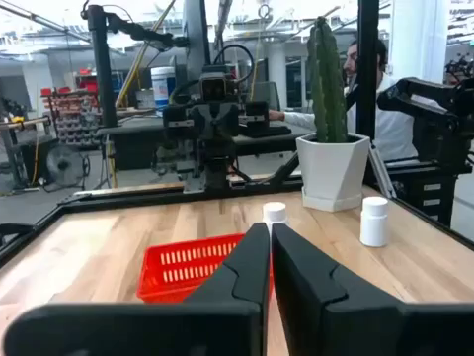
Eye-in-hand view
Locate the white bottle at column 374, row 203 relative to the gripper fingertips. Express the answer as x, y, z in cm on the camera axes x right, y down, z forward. (19.0, 1.4, 36.8)
